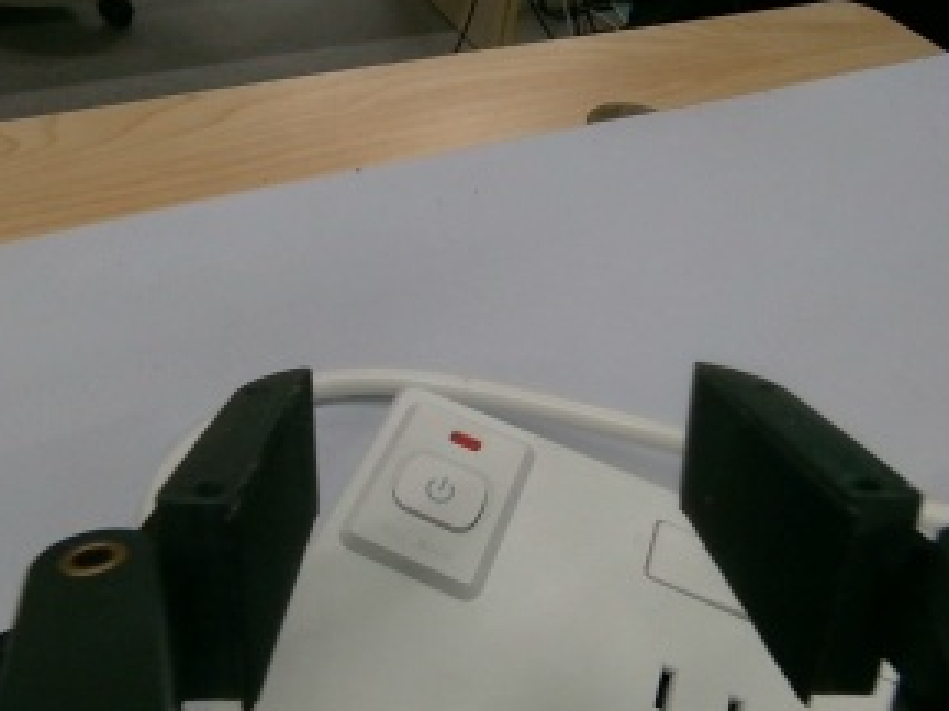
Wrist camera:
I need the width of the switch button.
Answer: It measures about 0.5 inches.
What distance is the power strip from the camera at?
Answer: Estimated at 5.1 inches.
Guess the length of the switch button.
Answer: Maybe 0.7 inches.
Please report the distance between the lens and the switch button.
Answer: Depth: 5.6 inches.
